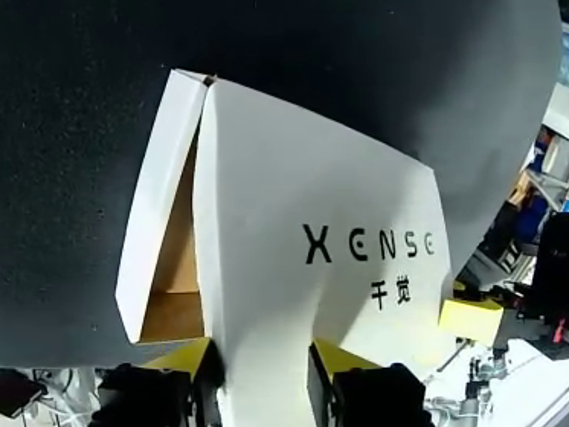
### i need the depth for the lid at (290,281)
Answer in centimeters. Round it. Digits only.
13

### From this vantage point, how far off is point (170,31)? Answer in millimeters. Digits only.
123

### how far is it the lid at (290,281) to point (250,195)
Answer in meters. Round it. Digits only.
0.04

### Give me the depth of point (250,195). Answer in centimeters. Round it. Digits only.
12

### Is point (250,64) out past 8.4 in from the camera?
nope

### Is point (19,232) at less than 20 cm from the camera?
yep

